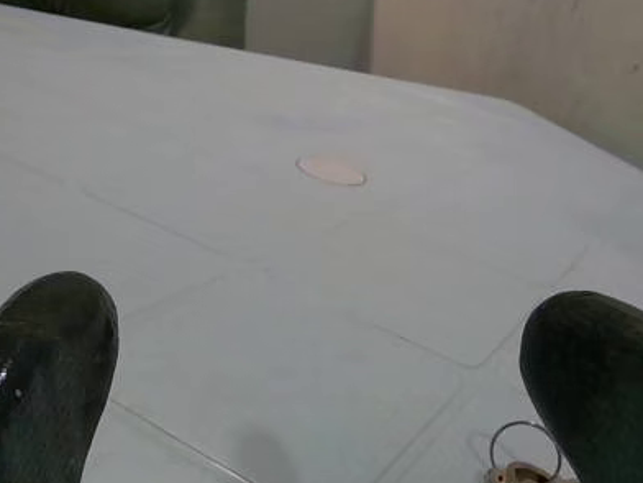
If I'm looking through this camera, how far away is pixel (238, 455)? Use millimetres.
Approx. 208 millimetres.
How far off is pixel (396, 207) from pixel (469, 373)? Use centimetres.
Approx. 17.4 centimetres.
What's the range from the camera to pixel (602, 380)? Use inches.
Approx. 3.4 inches.
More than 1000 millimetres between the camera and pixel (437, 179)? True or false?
False.
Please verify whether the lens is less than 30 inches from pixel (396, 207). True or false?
True.
